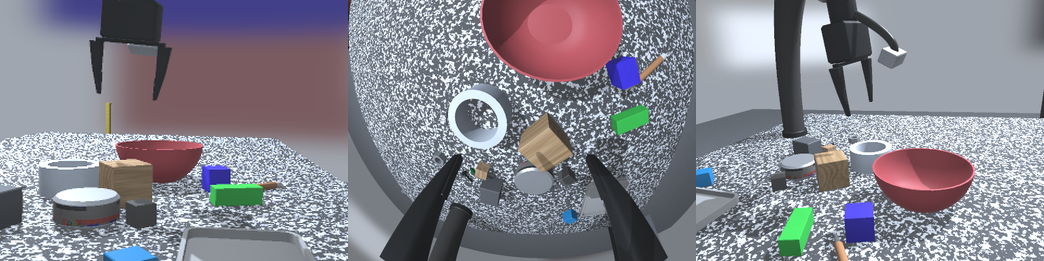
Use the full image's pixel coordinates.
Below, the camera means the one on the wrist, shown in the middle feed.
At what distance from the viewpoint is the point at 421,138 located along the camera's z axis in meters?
0.32

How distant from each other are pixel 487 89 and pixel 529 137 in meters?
0.10

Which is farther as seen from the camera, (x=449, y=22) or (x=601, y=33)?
(x=449, y=22)

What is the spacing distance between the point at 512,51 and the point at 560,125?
154mm

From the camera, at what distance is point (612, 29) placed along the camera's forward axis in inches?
5.23

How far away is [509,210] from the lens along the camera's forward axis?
414 mm

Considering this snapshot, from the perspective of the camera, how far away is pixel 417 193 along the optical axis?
0.47m

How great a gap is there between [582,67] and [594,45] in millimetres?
44

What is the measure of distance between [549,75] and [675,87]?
0.999ft

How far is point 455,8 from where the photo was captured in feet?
0.58

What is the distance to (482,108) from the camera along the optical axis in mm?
264

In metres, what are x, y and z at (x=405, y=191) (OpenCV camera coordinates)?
(-0.545, 0.285, 0.494)

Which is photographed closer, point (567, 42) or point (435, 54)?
point (567, 42)

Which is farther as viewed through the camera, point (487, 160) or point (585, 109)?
point (487, 160)

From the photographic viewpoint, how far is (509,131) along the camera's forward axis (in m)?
0.28

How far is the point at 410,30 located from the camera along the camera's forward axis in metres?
0.20

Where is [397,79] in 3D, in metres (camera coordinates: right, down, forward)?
(-0.302, -0.123, 0.250)
